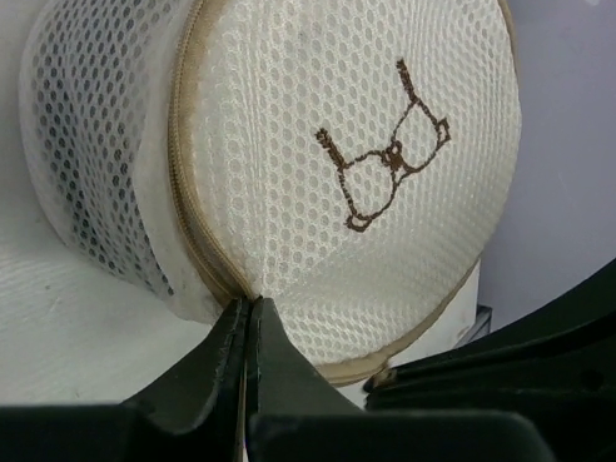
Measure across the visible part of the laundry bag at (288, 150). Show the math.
Real size ≈ 20.0 cm
Edge pixels: (25, 150), (516, 150)
Size in pixels = 516 - 25 = 491 px
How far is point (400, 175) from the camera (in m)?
0.168
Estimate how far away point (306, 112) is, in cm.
14.1
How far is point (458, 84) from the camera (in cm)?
18.0
